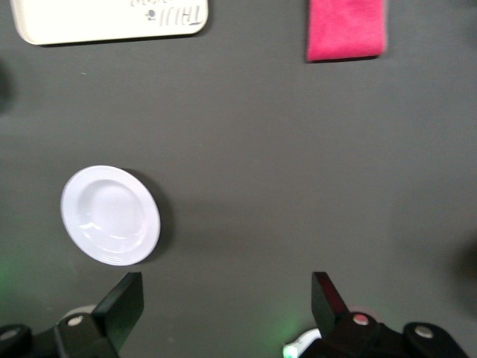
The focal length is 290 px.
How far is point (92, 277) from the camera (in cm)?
68.7
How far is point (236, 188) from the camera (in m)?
0.570
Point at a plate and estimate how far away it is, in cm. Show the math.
Position in the image: (109, 212)
Edge pixels: (72, 176), (149, 253)
Span in pixels = sqrt((149 - 72)^2 + (253 - 176)^2) = 109 px
Physical span ≈ 22.5 cm
Depth = focal length * physical span / span in pixels = 290 * 22.5 / 109 = 59.9 cm
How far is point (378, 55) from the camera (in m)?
0.472
